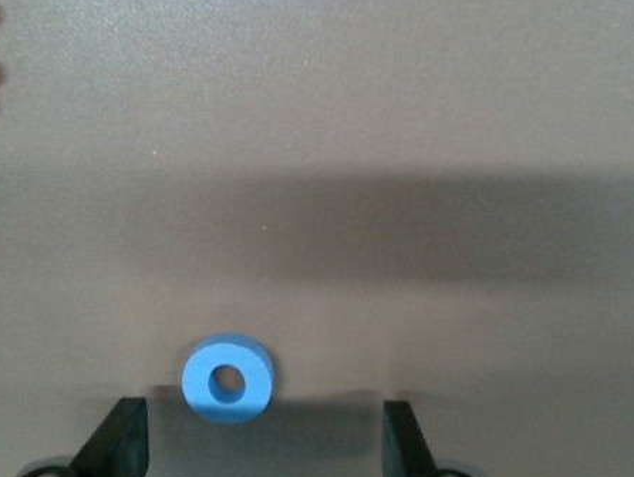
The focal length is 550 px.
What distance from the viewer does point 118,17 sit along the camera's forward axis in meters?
0.14

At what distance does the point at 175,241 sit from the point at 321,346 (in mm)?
50

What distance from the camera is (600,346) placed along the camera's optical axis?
15.4cm

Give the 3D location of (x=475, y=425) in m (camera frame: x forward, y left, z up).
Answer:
(0.160, -0.046, -0.054)

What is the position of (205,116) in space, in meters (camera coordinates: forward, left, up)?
(0.142, 0.029, 0.032)

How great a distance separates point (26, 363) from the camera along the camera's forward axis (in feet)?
0.52

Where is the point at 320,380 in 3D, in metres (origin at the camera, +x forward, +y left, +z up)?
(0.158, -0.001, -0.041)

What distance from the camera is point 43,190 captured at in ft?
0.48

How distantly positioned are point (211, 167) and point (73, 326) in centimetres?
6.2

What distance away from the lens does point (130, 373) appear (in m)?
0.16

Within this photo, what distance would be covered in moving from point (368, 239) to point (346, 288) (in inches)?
0.59

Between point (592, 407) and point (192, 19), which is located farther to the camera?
point (592, 407)

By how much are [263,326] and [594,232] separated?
0.09 meters

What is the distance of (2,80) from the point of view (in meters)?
0.14

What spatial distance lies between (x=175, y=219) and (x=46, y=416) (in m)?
0.07

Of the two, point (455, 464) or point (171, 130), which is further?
point (455, 464)

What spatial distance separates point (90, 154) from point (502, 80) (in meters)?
0.11

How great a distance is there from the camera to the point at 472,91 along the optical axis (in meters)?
0.14

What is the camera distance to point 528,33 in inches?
5.32

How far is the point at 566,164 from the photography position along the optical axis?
0.467ft

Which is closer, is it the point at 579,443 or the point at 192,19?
the point at 192,19
